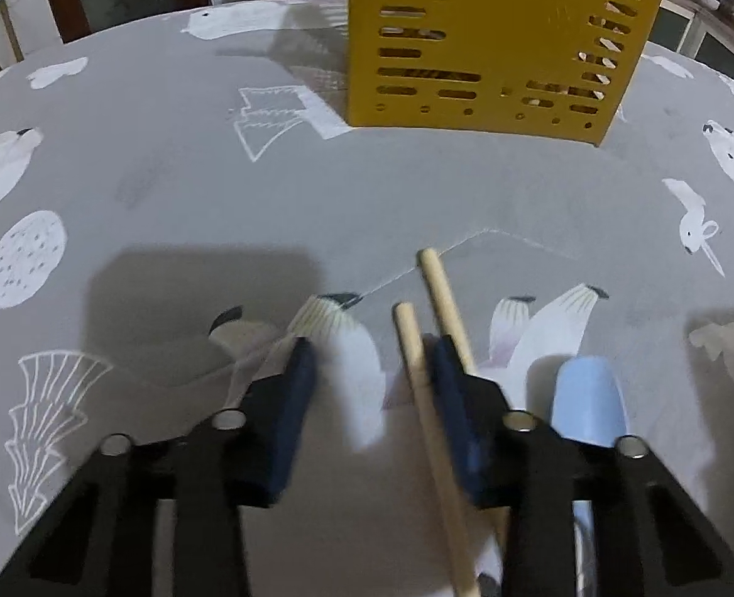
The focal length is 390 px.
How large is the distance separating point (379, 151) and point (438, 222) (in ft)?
0.155

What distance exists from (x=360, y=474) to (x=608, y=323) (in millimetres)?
107

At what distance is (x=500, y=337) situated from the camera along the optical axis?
0.129 metres

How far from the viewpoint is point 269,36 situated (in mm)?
221

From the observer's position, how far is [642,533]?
46 mm

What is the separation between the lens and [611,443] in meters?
0.103

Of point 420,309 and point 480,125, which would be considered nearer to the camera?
point 420,309

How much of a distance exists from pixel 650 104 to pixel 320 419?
30.9 centimetres

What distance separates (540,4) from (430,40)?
5.4 centimetres

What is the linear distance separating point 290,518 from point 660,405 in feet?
0.449

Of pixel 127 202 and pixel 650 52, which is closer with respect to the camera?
pixel 127 202

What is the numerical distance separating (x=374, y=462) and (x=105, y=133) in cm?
22.2

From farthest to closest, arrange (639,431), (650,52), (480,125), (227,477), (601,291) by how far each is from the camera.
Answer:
(650,52)
(480,125)
(601,291)
(639,431)
(227,477)

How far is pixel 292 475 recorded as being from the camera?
0.108m

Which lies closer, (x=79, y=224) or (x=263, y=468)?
(x=263, y=468)

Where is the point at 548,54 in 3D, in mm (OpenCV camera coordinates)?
(85, -111, 140)

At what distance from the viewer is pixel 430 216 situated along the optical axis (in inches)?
6.02

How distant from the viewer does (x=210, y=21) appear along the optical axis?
9.18 inches

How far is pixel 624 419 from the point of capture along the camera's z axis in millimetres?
105

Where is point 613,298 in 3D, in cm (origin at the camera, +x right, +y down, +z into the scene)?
(10.1, 0.3, 13.7)

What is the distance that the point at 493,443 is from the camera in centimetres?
7.8

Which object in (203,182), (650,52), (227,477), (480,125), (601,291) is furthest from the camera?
(650,52)

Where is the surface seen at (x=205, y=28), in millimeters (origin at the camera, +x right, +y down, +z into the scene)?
(-127, -204, 228)
